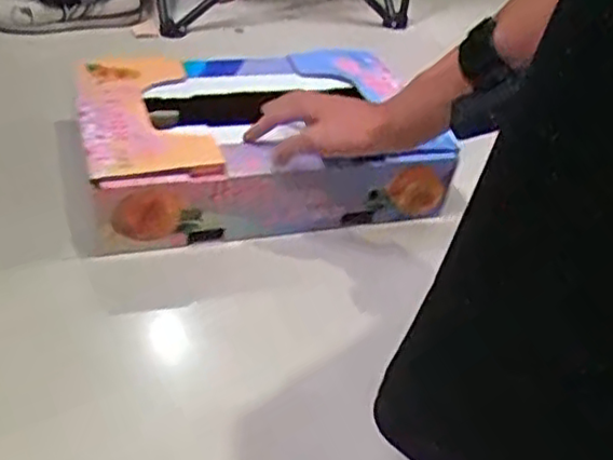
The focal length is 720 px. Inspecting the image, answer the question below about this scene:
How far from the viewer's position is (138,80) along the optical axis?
838mm

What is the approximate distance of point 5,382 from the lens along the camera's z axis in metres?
0.580

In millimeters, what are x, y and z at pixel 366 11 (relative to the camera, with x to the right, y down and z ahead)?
(121, -443, 1455)

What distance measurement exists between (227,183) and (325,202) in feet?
0.397

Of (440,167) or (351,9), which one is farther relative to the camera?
(351,9)

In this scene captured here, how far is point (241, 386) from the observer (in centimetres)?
63.0

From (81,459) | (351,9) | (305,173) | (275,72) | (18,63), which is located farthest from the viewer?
(351,9)

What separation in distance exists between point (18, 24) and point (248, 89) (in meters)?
0.490

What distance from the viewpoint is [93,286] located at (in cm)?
68.4

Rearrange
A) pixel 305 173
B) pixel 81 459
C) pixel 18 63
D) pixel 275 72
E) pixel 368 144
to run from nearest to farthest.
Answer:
pixel 81 459 < pixel 368 144 < pixel 305 173 < pixel 275 72 < pixel 18 63

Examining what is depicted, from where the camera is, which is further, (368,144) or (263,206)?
(263,206)

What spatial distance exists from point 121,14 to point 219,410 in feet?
2.580

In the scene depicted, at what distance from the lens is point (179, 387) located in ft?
2.038

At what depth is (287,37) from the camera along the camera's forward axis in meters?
1.338

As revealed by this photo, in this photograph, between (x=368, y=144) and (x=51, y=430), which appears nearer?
(x=51, y=430)

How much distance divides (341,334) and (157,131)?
0.960 feet

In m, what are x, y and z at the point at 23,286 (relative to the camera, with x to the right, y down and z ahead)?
(-0.264, 0.053, 0.662)

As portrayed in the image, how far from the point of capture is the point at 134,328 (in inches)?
25.83

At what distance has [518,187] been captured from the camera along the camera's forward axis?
0.373 m

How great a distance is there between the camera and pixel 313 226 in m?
0.794

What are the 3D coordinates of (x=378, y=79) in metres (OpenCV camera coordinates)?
(0.091, -0.191, 0.910)

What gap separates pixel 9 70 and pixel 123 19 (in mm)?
211

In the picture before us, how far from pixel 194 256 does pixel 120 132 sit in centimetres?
15.1
